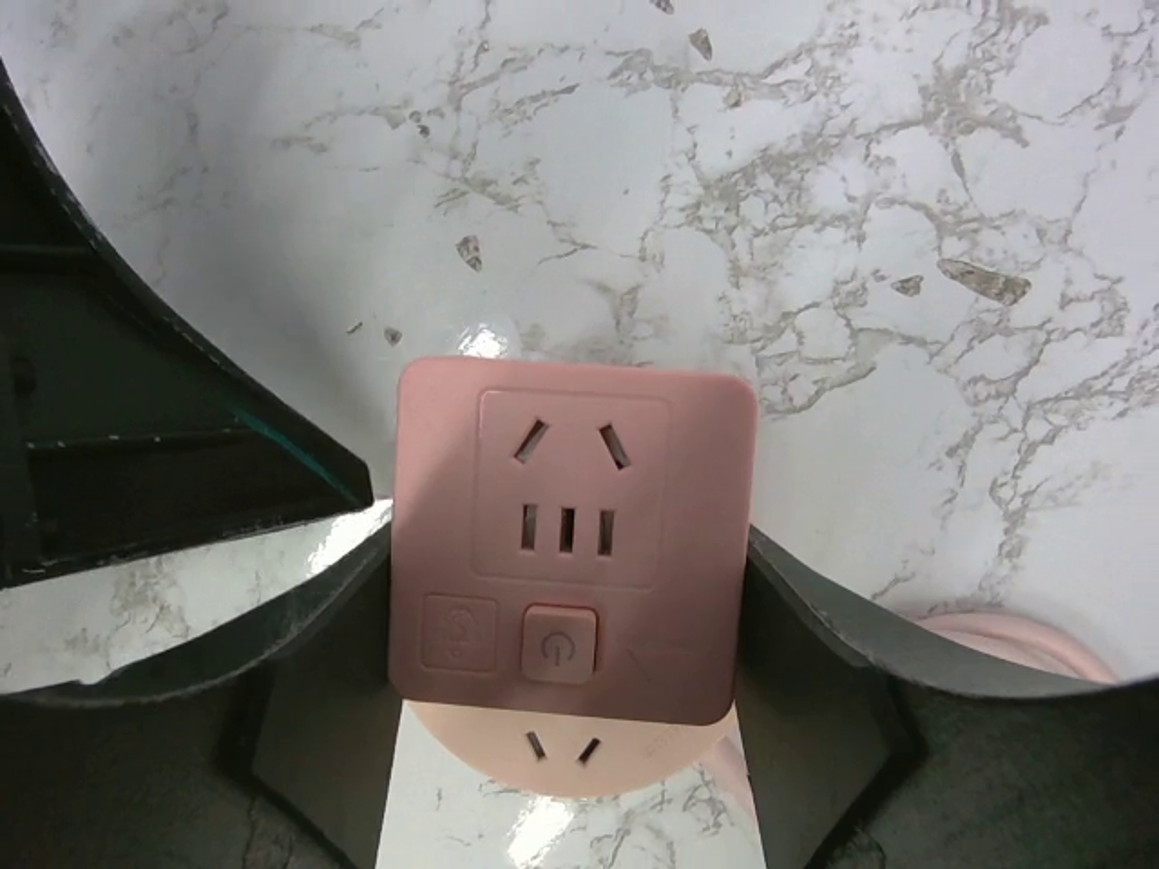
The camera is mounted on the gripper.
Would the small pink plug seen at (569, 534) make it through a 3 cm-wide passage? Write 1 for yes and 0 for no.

0

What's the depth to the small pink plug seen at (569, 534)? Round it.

12 cm

